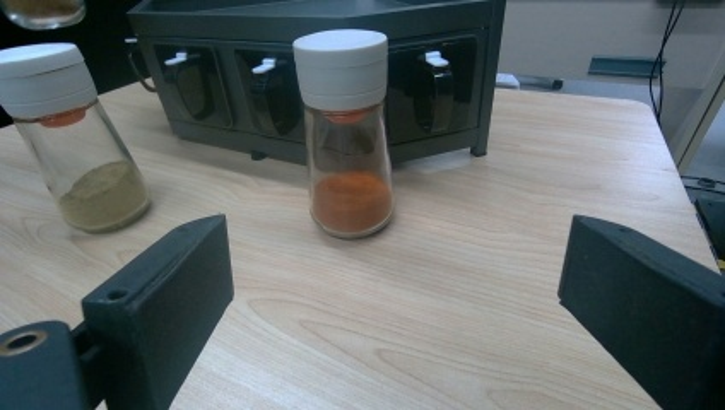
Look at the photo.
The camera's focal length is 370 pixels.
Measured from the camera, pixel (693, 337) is 64 mm away.
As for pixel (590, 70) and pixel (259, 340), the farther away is pixel (590, 70).
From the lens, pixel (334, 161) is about 264 mm away.
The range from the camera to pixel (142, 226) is 331 mm.
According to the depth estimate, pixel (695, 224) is 296 mm from the camera.
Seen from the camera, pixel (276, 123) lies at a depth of 349 mm.
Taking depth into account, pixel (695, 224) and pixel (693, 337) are 313 mm apart.
